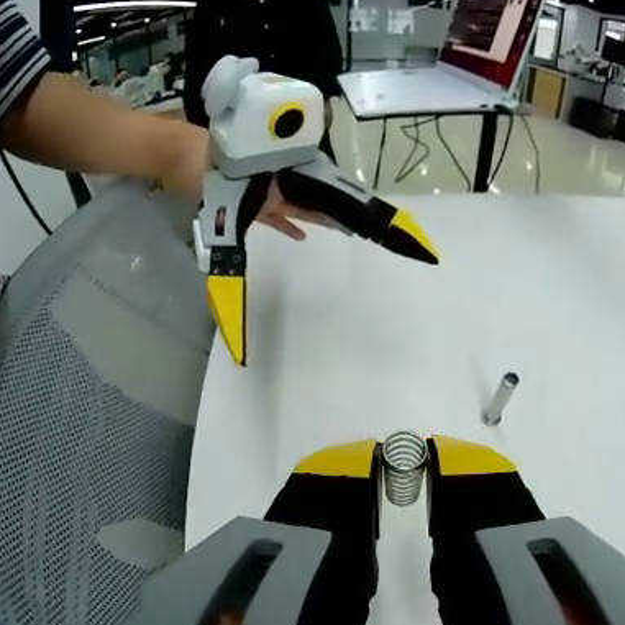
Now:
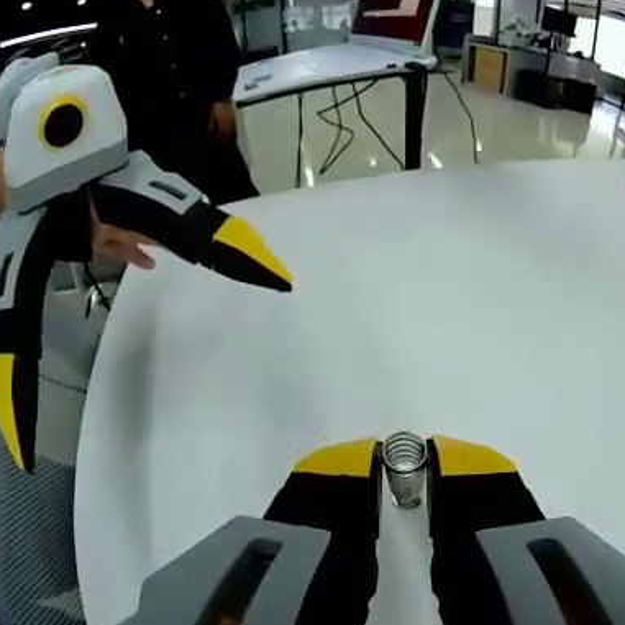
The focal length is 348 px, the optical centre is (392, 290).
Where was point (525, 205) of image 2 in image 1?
[575, 235]
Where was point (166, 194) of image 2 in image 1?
[349, 187]
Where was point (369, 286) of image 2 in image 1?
[460, 281]
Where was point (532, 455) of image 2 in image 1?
[568, 407]
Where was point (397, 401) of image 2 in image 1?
[481, 360]
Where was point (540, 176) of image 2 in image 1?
[589, 211]
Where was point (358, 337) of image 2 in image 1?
[453, 315]
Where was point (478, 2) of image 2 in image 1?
[541, 24]
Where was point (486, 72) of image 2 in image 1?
[544, 96]
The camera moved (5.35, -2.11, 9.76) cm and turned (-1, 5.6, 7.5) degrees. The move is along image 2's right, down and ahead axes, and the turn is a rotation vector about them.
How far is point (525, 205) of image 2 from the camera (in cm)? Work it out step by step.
Same point in image 1: (575, 235)
Lens distortion: too large to triangulate
Depth ≈ 39.1 cm
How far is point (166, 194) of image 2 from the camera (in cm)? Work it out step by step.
Same point in image 1: (349, 187)
Lens distortion: too large to triangulate
Depth ≈ 14.9 cm
